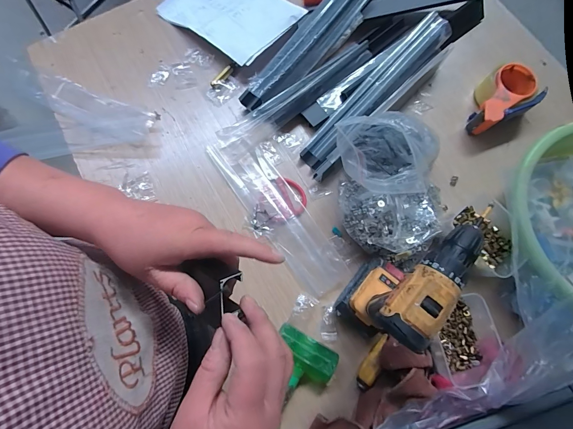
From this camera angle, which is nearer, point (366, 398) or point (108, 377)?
point (108, 377)

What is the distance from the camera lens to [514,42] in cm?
70.0

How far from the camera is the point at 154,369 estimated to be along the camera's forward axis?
0.922ft

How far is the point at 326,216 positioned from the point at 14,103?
1.624m

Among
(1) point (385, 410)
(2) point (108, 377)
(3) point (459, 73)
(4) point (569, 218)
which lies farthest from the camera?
(3) point (459, 73)

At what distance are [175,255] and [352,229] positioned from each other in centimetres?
36.7

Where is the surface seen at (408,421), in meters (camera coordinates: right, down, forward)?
(0.187, 0.317, 0.460)

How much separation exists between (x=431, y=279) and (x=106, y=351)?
0.961 feet

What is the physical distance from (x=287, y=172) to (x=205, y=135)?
0.192 metres

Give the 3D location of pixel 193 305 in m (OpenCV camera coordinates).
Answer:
(-0.073, 0.072, 0.234)

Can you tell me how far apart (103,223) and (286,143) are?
0.433 metres

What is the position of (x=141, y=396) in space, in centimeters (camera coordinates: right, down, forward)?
(-11.9, 15.1, 24.8)

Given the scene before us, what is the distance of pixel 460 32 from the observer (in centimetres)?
70.0

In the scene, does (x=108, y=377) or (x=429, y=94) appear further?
(x=429, y=94)

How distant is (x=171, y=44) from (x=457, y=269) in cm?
75.7

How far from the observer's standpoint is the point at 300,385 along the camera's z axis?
0.520m

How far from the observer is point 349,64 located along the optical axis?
0.646m

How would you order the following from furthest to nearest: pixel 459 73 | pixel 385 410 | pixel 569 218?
pixel 459 73 → pixel 569 218 → pixel 385 410

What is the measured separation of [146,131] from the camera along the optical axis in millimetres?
637

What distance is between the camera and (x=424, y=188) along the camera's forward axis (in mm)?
536

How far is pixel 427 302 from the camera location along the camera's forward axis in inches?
11.52

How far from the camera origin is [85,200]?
258mm

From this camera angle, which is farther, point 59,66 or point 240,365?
point 59,66
